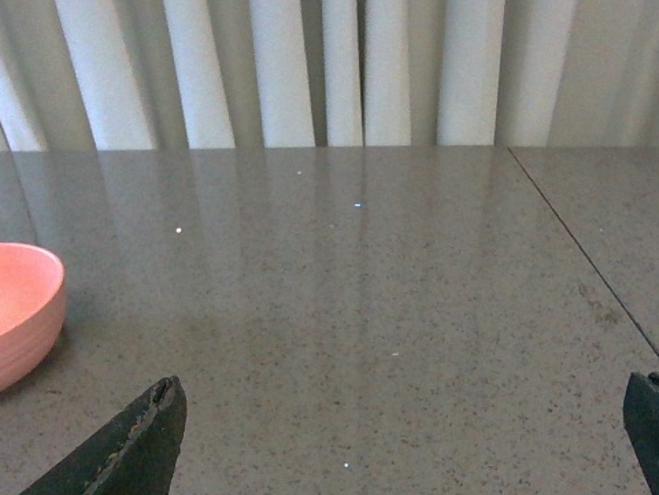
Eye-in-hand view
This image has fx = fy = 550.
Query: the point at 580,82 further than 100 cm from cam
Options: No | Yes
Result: No
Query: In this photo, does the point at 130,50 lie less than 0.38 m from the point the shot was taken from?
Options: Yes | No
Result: No
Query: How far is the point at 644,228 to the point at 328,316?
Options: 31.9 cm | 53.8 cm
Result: 31.9 cm
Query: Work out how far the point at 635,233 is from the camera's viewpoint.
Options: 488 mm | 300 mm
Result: 488 mm
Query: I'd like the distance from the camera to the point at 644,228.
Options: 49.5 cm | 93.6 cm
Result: 49.5 cm
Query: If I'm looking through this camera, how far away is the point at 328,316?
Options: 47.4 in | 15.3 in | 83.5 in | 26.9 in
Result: 15.3 in
